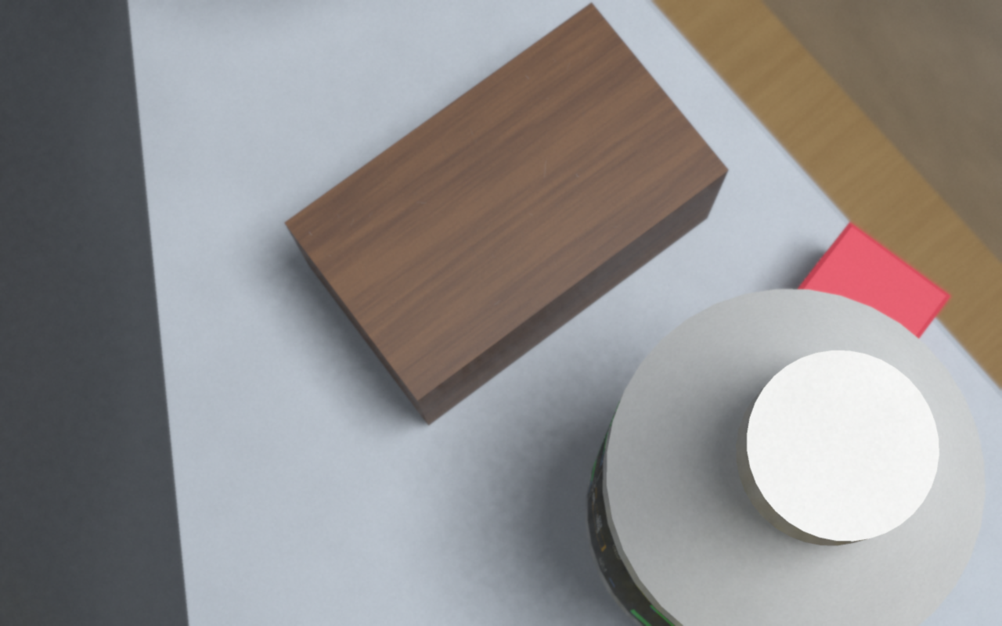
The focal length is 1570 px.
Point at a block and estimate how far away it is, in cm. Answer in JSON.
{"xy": [510, 212], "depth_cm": 35.8}
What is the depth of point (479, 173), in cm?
36.0
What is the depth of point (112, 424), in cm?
33.3
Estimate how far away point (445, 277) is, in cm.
35.5
